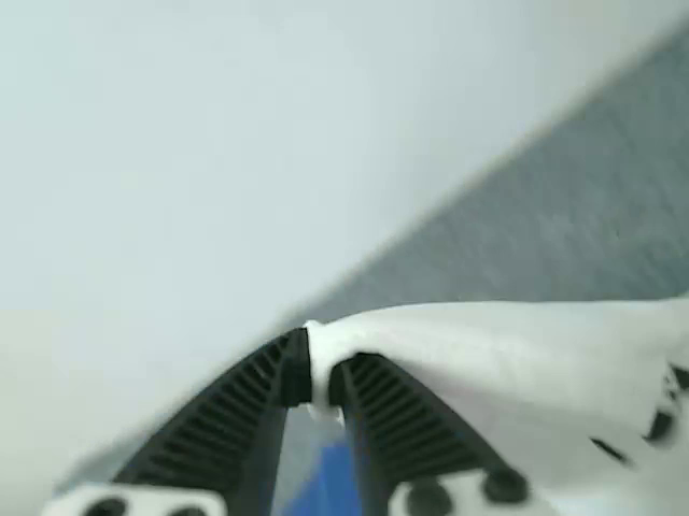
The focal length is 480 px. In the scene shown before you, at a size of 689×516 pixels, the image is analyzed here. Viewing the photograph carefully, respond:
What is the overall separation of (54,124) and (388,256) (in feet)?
1.104

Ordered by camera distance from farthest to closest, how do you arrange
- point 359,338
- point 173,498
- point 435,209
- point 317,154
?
point 435,209, point 317,154, point 359,338, point 173,498

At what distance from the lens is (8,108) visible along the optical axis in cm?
38.0

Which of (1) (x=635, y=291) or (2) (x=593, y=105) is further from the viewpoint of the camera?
(2) (x=593, y=105)

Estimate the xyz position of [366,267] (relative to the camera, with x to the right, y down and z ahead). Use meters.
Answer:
(0.026, 0.009, 0.548)

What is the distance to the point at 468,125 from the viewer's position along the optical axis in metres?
0.502

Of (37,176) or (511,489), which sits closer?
(511,489)

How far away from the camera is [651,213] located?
0.402 meters

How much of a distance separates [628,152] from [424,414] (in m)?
0.450

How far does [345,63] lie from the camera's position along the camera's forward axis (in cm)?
43.1

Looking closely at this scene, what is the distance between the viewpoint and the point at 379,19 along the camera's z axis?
1.373 feet

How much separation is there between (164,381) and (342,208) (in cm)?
29.5

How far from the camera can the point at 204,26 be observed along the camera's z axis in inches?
15.08

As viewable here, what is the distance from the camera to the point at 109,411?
1.895ft

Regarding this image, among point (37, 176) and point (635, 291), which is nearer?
point (635, 291)

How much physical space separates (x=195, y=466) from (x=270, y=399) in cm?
2.3

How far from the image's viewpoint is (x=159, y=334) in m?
0.535

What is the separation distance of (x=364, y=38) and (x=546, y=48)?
18.8 cm

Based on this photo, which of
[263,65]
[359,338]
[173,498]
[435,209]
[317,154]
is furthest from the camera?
[435,209]

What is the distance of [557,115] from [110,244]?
475 mm

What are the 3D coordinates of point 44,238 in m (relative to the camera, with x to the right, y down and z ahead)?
(-0.270, -0.019, 0.441)

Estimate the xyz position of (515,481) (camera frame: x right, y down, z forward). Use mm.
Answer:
(27, 34, 76)

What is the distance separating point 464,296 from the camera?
454 millimetres
